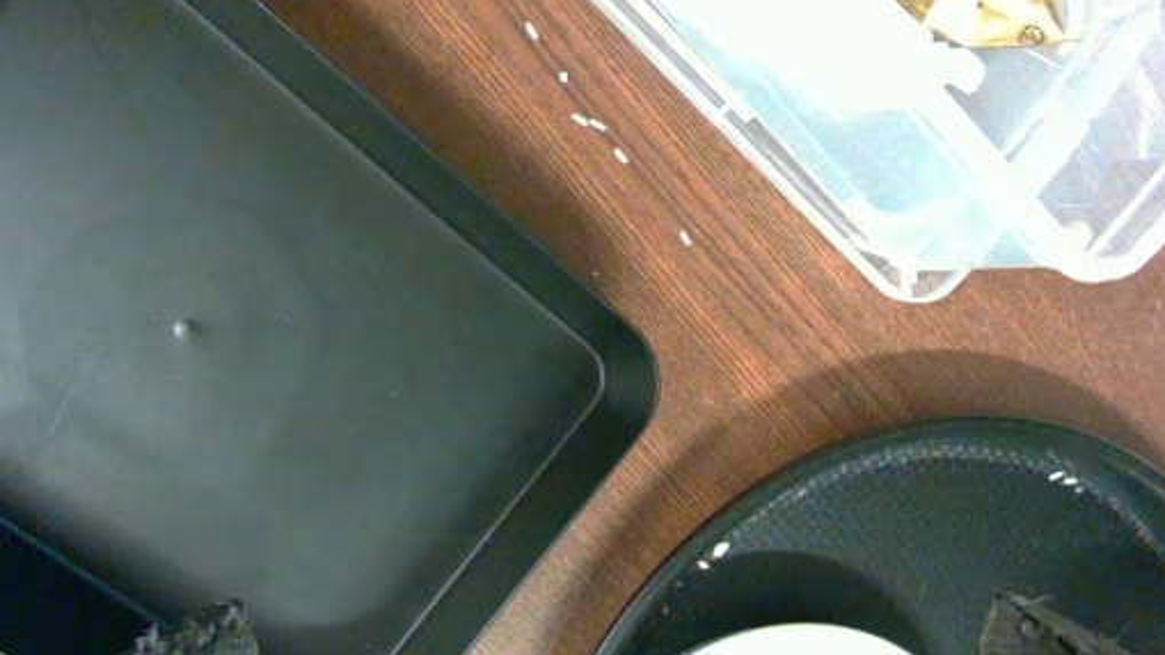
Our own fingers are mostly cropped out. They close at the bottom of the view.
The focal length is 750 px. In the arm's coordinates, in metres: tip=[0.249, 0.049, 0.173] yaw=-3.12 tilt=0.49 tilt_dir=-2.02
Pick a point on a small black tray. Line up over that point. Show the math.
Small black tray: at (268, 392)
Where the gripper would land: (504, 455)
Gap right in the picture ≈ -0.081 m
Gap up in the picture ≈ 0.024 m
Picture right, in the arm's axes = (cos(yaw), sin(yaw)) = (cos(-3.12), sin(-3.12)) = (-1.000, -0.022)
Picture up, in the arm's axes = (-sin(yaw), cos(yaw)) = (0.022, -1.000)
Move = gap right × picture right + gap up × picture up = -0.081 × (-1.000, -0.022) + 0.024 × (0.022, -1.000) = (0.082, -0.022) m
New position = tip + move = (0.249, 0.049) + (0.082, -0.022) = (0.331, 0.027) m
Length of the move = √(0.082² + (-0.022)²) = 0.085 m
Lined up to begin with (within 0.02 m)? 0.085 ≥ 0.02, so no
